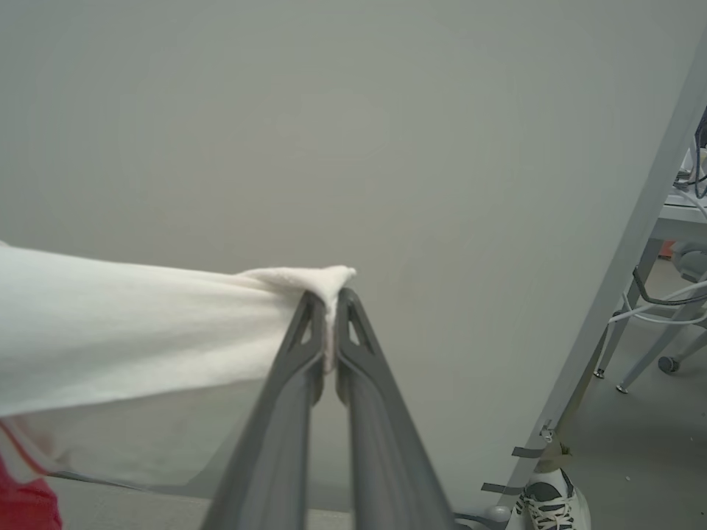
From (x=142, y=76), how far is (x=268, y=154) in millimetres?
162

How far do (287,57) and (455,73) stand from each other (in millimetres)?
170

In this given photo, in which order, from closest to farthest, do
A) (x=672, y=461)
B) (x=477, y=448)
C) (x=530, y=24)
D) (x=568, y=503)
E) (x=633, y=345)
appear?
(x=530, y=24) < (x=477, y=448) < (x=568, y=503) < (x=672, y=461) < (x=633, y=345)

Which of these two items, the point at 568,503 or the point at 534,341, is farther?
the point at 568,503

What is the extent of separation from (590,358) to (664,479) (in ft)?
2.891

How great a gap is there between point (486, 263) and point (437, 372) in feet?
0.562

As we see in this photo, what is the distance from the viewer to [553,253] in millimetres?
438

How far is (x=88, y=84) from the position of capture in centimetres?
37.2

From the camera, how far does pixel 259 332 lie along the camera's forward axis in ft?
0.406

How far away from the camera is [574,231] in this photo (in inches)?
16.81

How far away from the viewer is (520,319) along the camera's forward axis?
471 millimetres

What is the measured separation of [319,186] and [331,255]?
0.086 m

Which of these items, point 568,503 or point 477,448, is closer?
point 477,448

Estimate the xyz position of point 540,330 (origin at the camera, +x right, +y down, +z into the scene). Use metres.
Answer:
(0.235, 0.082, 0.476)

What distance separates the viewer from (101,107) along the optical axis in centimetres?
38.2

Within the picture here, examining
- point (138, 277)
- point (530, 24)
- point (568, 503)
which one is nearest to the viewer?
point (138, 277)

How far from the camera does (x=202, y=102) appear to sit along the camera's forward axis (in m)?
0.379

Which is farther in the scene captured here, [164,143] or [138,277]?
[164,143]

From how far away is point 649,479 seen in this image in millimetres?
1012

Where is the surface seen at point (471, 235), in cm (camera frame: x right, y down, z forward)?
(13.6, -3.4, 43.2)

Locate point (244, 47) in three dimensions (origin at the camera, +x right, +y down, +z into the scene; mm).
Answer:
(-112, -225, 357)

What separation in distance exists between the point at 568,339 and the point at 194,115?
53.1 centimetres

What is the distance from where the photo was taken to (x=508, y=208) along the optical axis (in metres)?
0.419
